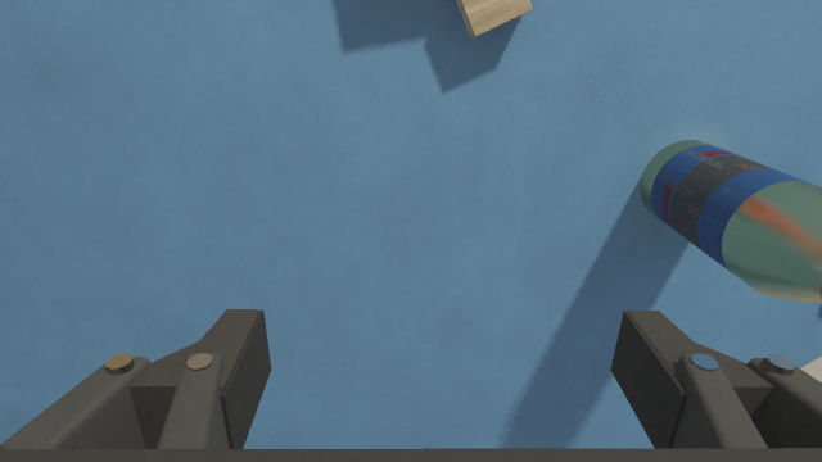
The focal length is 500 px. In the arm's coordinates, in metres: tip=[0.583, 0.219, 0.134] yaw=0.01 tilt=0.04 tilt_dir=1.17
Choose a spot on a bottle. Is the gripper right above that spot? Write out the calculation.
Bottle: at (741, 216)
Where the gripper would land: (414, 149)
Error right in the picture: about 0.144 m
Error up in the picture: about -0.008 m
Picture right, in the arm's axes = (cos(yaw), sin(yaw)) = (cos(0.01), sin(0.01)) = (1.000, 0.010)
Picture up, in the arm's axes = (-sin(yaw), cos(yaw)) = (-0.010, 1.000)
Move = error right * picture right + error up * picture up = 0.144 * (1.000, 0.010) + (-0.008) * (-0.010, 1.000) = (0.144, -0.007) m
Goal = tip + move = (0.583, 0.219) + (0.144, -0.007) = (0.727, 0.212) m
Distance to move = sqrt(0.144^2 + (-0.007)^2) = 0.144 m
Lined up (within 0.02 m)? 0.144 >= 0.02, so no
